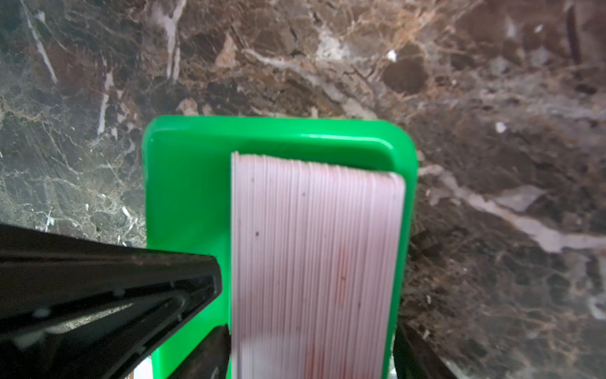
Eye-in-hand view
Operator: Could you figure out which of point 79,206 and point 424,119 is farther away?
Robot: point 79,206
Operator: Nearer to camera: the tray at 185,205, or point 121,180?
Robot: tray at 185,205
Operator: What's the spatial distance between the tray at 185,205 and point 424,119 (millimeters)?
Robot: 100
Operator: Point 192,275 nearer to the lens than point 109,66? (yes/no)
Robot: Yes.
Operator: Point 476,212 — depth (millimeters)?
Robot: 86
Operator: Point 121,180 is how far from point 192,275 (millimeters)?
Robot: 116
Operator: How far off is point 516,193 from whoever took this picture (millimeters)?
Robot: 81
